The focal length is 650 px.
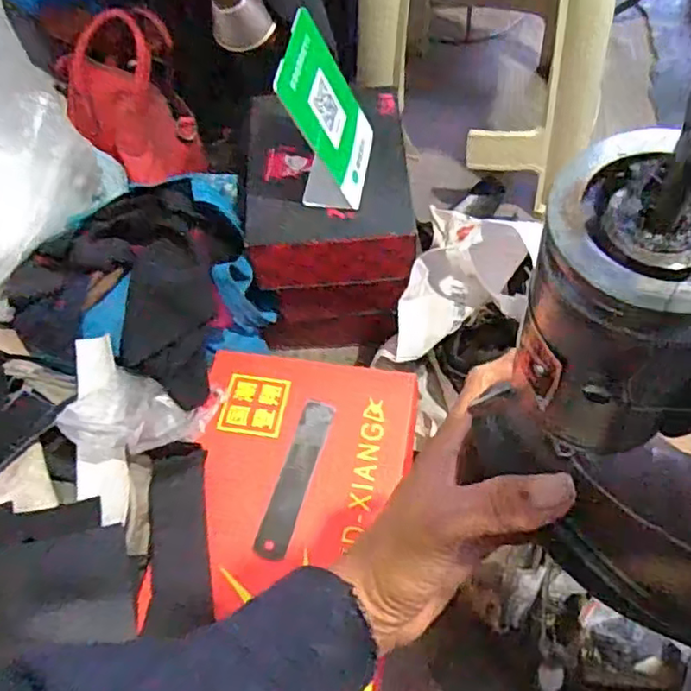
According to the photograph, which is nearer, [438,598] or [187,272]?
[438,598]

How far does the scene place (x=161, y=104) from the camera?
2.808 ft

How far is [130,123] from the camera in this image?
0.884 meters

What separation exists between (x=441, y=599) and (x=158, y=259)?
0.463 m

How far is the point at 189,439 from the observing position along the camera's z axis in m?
0.652

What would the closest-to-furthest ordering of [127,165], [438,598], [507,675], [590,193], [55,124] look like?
[590,193] → [438,598] → [507,675] → [55,124] → [127,165]

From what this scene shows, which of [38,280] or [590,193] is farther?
[38,280]

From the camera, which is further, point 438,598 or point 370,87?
point 370,87

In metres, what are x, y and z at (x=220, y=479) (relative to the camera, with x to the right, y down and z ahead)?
(-0.118, 0.128, 0.634)

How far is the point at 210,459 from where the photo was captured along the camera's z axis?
2.111ft

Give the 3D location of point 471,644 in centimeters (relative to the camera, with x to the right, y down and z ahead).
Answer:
(12.5, 29.5, 64.7)

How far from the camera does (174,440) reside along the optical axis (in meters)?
0.646

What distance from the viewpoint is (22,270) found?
0.688 metres

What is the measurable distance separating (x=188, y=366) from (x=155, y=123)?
398mm

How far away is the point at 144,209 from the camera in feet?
2.221

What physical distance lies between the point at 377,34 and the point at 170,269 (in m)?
0.362

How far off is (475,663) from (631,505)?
42.4 cm

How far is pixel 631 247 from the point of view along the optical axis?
161 mm

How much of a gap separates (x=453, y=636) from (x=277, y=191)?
48.1cm

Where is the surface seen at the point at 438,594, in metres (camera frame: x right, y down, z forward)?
(0.046, 0.122, 0.321)

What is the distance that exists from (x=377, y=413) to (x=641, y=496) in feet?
1.271

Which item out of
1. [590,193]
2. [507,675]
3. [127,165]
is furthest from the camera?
[127,165]

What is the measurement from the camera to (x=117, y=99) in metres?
0.862
